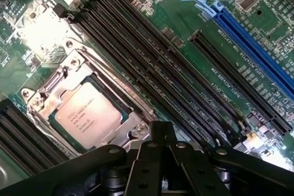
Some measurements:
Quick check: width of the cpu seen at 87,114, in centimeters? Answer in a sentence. From the image, the width of the cpu seen at 87,114 is estimated at 3.8 cm.
